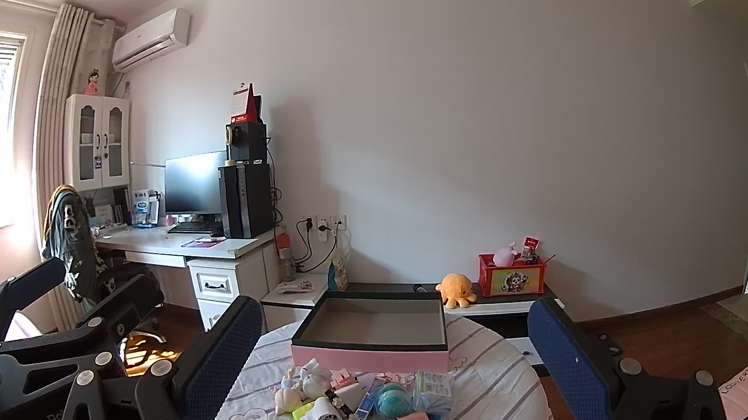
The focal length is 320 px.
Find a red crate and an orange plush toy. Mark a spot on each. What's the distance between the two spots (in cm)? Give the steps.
Red crate: pixel (497, 281), depth ~ 150.0 cm
Orange plush toy: pixel (457, 288), depth ~ 143.5 cm
Difference in the image plane ~ 22.1 cm
Depth difference = 150.0 - 143.5 = 6.5 cm
Straight-line distance = sqrt(difference in the image plane**2 + depth difference**2) = sqrt(22.1**2 + 6.5**2) = 23.0 cm
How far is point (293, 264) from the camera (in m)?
1.73
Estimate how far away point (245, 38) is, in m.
1.70
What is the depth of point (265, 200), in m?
1.64
